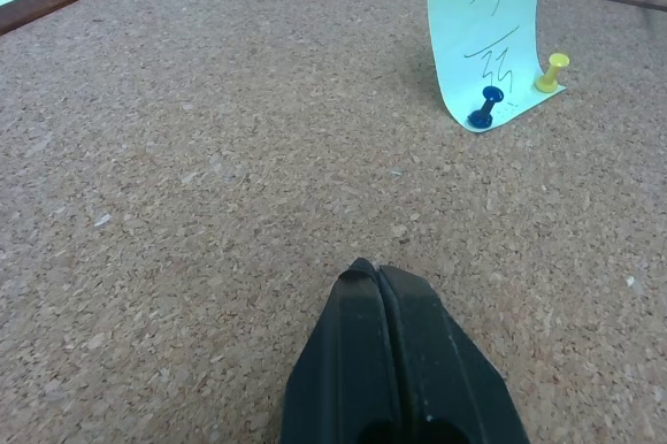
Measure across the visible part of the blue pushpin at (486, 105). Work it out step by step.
True size ≈ 1.4 cm
Edge pixels: (476, 128), (495, 86)
Size in the image = sqrt((495 - 476)^2 + (128 - 86)^2) = 46 px
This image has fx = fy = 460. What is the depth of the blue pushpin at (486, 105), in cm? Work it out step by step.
Distance = focal length * true size / size in the image = 460 * 1.4 / 46 = 14.0 cm
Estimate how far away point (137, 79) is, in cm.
16.2
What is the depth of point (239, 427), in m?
0.09
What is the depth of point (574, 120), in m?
0.16
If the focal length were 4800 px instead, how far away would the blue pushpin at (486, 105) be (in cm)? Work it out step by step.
Distance = focal length * true size / size in the image = 4800 * 1.4 / 46 = 146.1 cm
